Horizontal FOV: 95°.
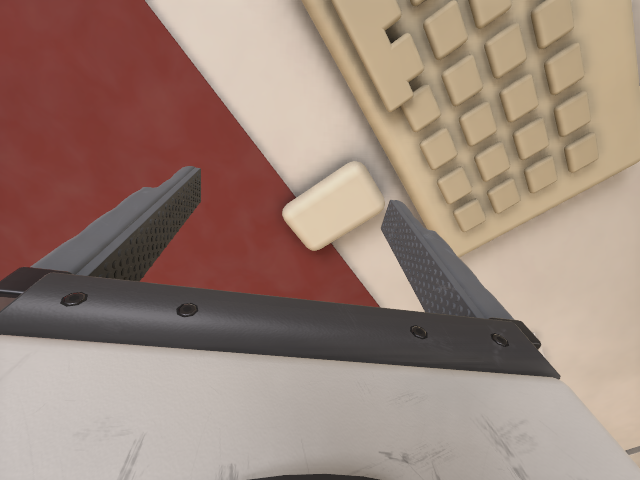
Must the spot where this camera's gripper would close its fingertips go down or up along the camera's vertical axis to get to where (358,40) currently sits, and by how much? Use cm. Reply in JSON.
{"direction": "up", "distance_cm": 13.5}

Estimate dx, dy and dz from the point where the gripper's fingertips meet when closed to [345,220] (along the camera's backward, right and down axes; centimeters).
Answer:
(-12.9, 4.5, 0.5)

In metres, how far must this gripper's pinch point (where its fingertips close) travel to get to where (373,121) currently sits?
0.140

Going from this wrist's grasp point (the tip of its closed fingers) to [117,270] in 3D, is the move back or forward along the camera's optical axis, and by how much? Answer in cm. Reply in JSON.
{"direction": "back", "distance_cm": 10.2}

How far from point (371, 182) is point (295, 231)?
0.335 feet

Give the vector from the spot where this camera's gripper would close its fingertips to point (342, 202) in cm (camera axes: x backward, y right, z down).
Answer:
(-11.8, 4.1, -1.4)

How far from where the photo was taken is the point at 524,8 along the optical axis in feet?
0.814

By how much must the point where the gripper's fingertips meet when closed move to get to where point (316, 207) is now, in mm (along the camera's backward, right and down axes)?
(-119, 12, -8)

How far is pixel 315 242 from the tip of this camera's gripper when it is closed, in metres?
0.144

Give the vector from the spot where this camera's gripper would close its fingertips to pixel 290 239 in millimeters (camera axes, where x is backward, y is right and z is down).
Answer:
(-164, -21, 27)

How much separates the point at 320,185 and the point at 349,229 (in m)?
0.062

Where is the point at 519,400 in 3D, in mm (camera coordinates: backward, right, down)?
(-64, 43, 35)

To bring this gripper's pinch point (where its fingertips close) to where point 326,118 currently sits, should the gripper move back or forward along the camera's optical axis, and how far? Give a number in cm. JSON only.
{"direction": "forward", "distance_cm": 10.1}

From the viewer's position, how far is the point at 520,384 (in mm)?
68

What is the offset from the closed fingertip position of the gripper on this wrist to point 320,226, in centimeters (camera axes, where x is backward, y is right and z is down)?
(-13.1, 1.6, 1.2)

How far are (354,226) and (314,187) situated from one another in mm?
65

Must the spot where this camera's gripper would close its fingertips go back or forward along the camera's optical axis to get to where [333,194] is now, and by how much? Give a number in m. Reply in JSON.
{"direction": "forward", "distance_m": 0.113}

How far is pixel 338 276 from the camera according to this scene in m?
0.402

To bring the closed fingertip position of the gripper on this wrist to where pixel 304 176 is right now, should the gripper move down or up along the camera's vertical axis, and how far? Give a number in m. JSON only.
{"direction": "up", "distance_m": 0.045}

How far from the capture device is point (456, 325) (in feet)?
0.273
